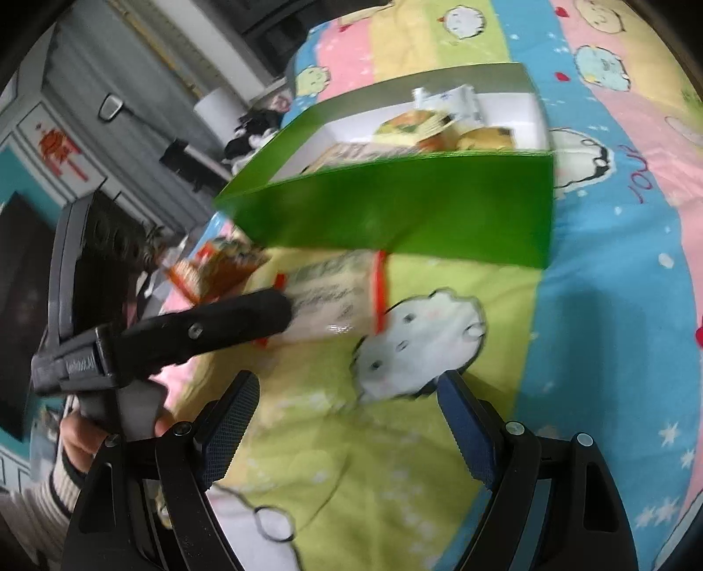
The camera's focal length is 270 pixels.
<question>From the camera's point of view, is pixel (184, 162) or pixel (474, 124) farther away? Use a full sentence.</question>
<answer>Between pixel (474, 124) and pixel (184, 162), the object deeper in the scene is pixel (184, 162).</answer>
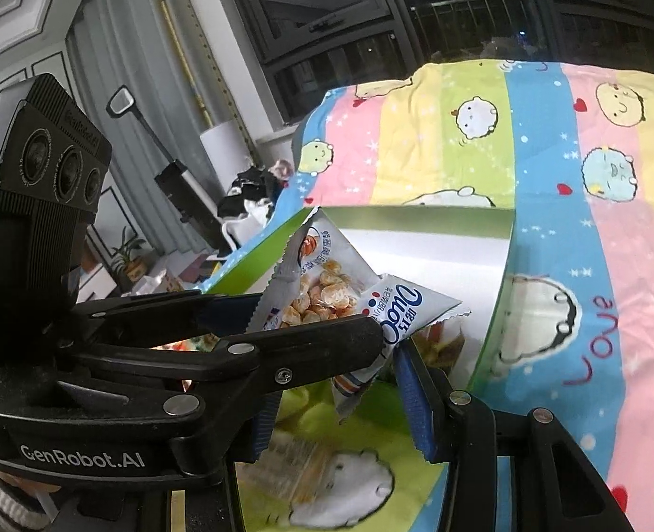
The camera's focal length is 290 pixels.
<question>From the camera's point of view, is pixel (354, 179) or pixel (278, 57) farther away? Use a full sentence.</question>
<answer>Between pixel (278, 57) and pixel (354, 179), the object deeper in the scene is pixel (278, 57).</answer>
